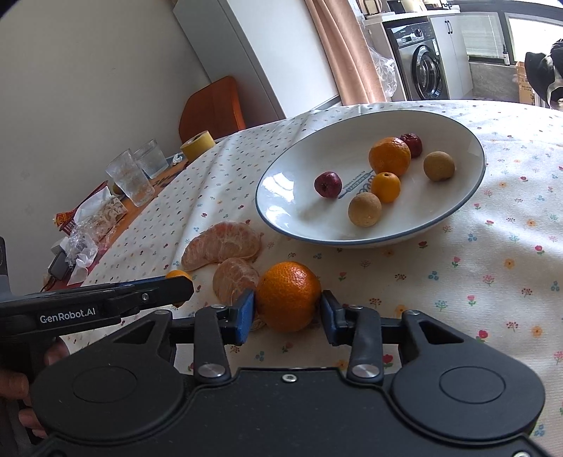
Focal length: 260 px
Going by the photo, to move the whole orange at (288, 291) to where the yellow tape roll is, would you go right or left?
left

Hey, the place where the yellow tape roll at (202, 141) is: how would the white plate at (288, 202) have to move to get there, in the camera's left/right, up/down and forward/back?
left: 20.1 cm, up: 18.2 cm, forward: 31.7 cm

In the image, should the yellow tape roll move up or down to reach the whole orange at (288, 291)?
down

Please say whether the whole orange at (288, 291) is too wide for gripper fingers that open to 2 cm. (yes/no)
yes

To be at the whole orange at (288, 291), must the white plate at (288, 202) go farther from the camera or closer to it?
closer

